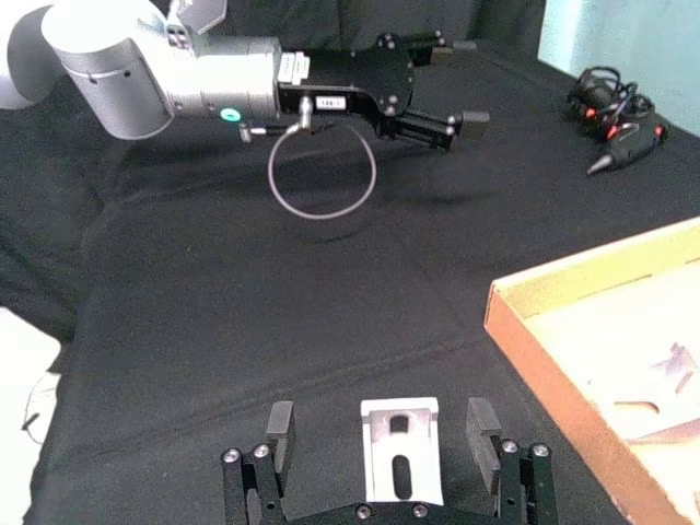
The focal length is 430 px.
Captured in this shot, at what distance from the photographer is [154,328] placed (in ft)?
0.98

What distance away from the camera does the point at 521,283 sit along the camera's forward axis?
25.6 cm

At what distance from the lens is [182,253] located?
0.35 metres

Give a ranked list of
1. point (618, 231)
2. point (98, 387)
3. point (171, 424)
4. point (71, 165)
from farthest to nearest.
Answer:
point (71, 165) → point (618, 231) → point (98, 387) → point (171, 424)

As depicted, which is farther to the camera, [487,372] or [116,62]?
[116,62]

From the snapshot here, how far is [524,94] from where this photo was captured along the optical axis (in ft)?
1.80

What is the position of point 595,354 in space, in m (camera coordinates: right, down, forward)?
(0.149, 0.055, 0.258)

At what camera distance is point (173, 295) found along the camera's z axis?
32.0cm

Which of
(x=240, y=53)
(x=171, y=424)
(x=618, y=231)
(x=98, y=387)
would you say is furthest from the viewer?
(x=618, y=231)

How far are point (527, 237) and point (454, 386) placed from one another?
0.510 ft

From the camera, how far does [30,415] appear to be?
1120 mm

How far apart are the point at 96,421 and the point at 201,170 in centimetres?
28.0

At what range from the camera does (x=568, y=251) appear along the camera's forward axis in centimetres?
33.1

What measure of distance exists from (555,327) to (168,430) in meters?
0.24

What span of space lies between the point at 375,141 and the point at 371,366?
0.950 feet

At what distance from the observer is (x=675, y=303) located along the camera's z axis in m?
0.28

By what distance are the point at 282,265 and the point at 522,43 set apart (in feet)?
2.67

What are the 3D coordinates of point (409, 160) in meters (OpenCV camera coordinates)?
(0.062, -0.106, 0.444)

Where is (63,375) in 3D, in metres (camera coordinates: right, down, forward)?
(-0.184, 0.073, 0.275)

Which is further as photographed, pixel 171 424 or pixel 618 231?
pixel 618 231

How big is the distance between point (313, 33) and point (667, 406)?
2.436 ft

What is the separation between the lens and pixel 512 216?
366mm
